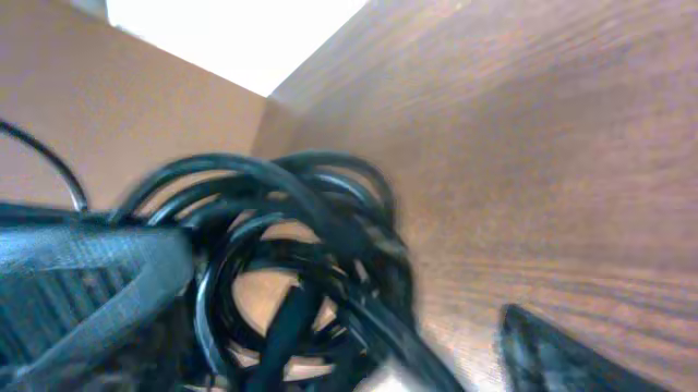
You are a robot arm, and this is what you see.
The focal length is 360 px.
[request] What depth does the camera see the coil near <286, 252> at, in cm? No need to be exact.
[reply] about 12 cm
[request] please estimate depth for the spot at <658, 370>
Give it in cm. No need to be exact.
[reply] about 14 cm
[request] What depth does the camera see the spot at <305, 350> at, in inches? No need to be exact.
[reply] about 5 in
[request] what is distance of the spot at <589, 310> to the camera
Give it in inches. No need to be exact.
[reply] about 7 in
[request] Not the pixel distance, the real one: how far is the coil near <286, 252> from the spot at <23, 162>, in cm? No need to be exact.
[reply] about 78 cm
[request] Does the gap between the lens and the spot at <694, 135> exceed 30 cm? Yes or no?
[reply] no
